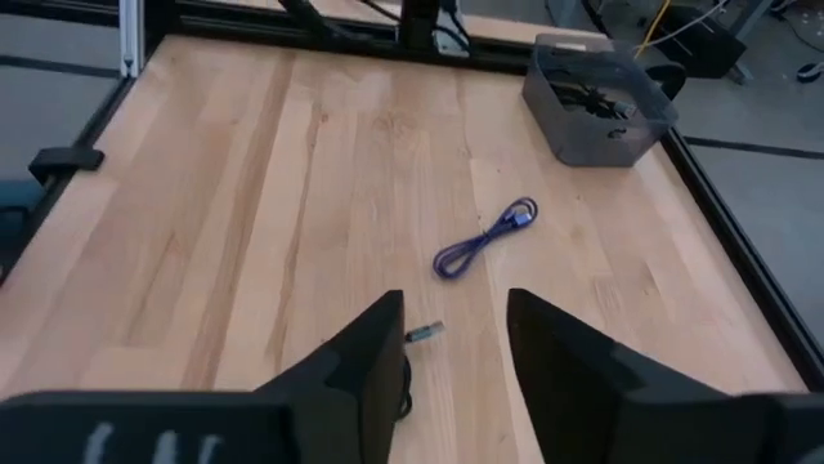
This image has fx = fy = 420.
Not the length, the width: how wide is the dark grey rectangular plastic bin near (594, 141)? About 0.22 meters.
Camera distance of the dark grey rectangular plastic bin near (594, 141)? About 0.50 meters.
